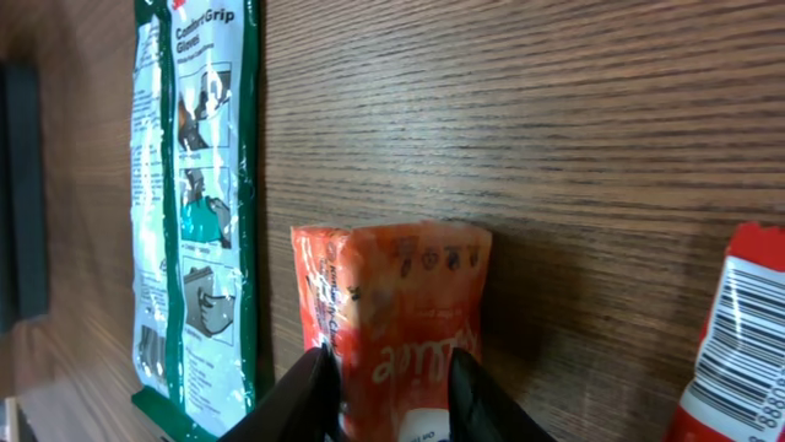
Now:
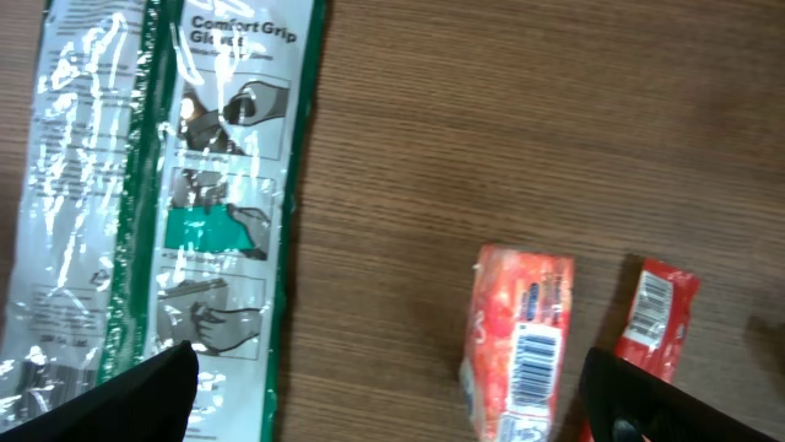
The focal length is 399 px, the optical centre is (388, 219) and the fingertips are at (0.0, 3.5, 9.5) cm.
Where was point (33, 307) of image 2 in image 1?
[141, 286]
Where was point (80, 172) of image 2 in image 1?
[147, 183]
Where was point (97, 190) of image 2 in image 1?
[155, 196]
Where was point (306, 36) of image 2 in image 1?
[243, 8]
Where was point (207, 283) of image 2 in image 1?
[203, 270]
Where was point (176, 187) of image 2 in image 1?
[182, 186]
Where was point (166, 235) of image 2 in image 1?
[181, 228]
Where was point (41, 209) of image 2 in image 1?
[137, 214]
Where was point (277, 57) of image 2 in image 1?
[217, 41]
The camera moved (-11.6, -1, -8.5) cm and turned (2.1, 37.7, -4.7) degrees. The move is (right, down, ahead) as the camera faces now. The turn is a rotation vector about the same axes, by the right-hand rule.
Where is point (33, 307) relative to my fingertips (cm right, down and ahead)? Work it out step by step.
In image 1: (141, 286)
Lens distortion: small
Corrected for the turn = (141, 286) rotated by (-2.1, -37.7, 4.7) degrees = (-710, 339)
Parallax in x = -710 − 33 = -743 px
Pixels from centre = -710 − 388 = -1098 px
Depth = (focal length × move right − pixels from centre × move ahead) / parallax = (399 × (-11.6) − (-1098) × (-8.5)) / (-743) = (-4628.4 − 9333) / (-743) = -13961.4 / (-743) = 18.8 cm
Right of the camera ≈ -16.9 cm
Down from the camera ≈ 4.2 cm
From the fingertips = (right, down, depth) − fingertips = (-16.9, 4.2, 18.8) − (0.0, 3.5, 9.5) = (-16.9, 0.7, 9.3) cm
Between the fingers? no
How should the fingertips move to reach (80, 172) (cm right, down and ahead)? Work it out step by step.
In image 1: (147, 183)
Lens distortion: small
Corrected for the turn = (147, 183) rotated by (-2.1, -37.7, 4.7) degrees = (-621, 93)
Parallax in x = -621 − 80 = -701 px
Pixels from centre = -621 − 388 = -1009 px
Depth = (focal length × move right − pixels from centre × move ahead) / parallax = (399 × (-11.6) − (-1009) × (-8.5)) / (-701) = (-4628.4 − 8576.5) / (-701) = -13204.9 / (-701) = 18.8 cm
Right of the camera ≈ -14.7 cm
Down from the camera ≈ -2.3 cm
From the fingertips = (right, down, depth) − fingertips = (-14.7, -2.3, 18.8) − (0.0, 3.5, 9.5) = (-14.7, -5.8, 9.3) cm
Between the fingers? no
